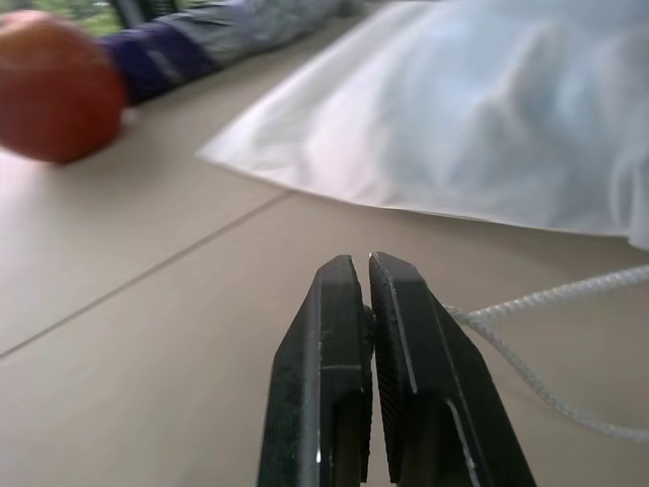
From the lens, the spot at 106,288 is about 177 mm away.
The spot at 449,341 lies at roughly 65 mm from the camera.
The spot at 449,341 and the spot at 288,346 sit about 27 mm from each other.
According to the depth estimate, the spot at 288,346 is 68 mm from the camera.
